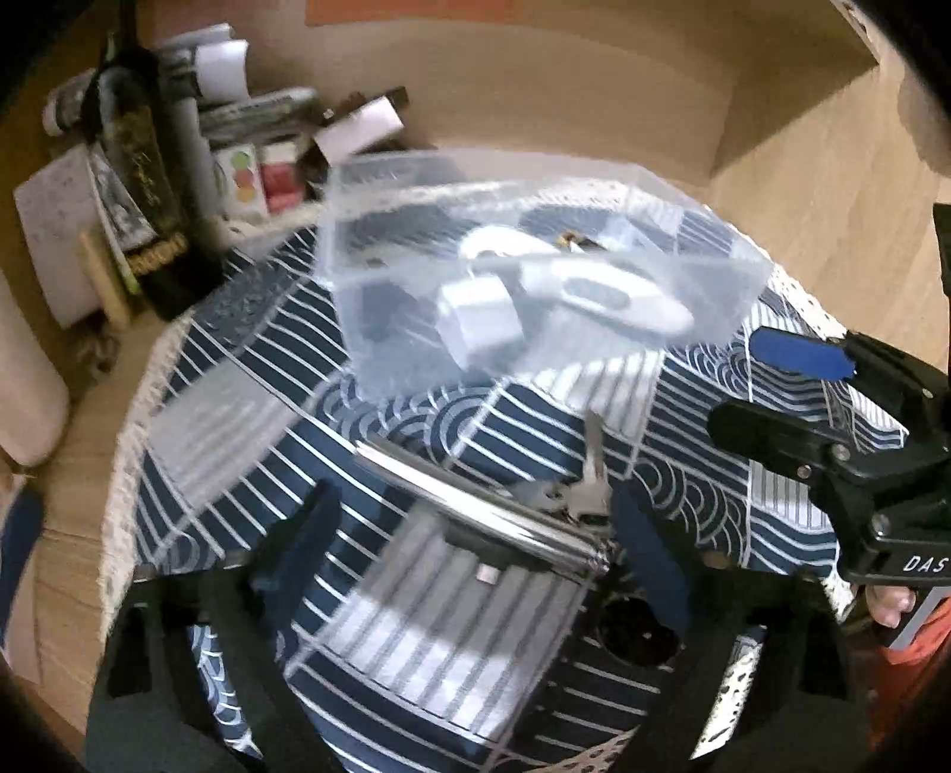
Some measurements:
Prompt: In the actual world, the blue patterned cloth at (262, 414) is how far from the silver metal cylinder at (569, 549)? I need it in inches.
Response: 5.9

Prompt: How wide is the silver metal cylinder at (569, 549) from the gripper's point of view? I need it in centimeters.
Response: 1.5

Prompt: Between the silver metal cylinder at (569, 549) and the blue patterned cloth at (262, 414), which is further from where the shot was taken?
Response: blue patterned cloth

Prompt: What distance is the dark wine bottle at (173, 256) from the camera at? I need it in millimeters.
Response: 176

